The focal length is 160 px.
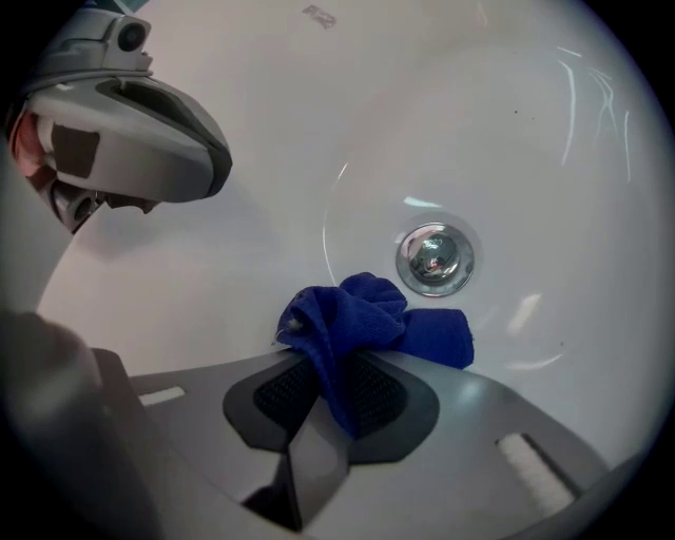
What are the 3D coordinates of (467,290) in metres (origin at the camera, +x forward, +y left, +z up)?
(0.134, -0.135, -0.019)

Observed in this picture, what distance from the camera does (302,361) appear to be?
0.278 ft

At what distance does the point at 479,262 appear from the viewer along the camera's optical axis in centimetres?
13.1

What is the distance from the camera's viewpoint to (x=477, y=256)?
5.24 inches

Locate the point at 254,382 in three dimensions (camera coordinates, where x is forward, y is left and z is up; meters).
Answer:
(0.060, 0.035, -0.050)

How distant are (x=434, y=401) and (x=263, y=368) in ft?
0.261

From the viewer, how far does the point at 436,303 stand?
5.85 inches

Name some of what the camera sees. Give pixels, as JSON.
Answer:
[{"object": "blue cloth", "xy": [363, 315]}]

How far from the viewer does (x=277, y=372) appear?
0.230 ft

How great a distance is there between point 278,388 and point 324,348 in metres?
0.036

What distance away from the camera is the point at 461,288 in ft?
0.455

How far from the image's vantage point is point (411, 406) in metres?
0.048

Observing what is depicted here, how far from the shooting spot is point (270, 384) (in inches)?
2.51
